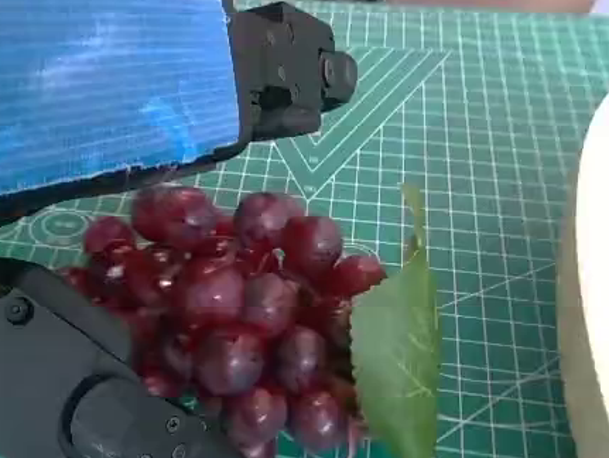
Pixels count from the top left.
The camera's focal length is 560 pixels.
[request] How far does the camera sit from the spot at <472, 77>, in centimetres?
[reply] about 29.4 cm
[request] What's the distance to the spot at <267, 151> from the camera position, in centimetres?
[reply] about 25.1 cm
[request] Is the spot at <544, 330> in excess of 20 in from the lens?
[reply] no
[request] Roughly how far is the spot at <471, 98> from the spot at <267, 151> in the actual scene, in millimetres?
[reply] about 106 mm
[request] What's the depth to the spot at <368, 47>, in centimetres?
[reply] about 30.8 cm
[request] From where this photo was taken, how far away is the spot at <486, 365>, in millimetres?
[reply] about 189 mm
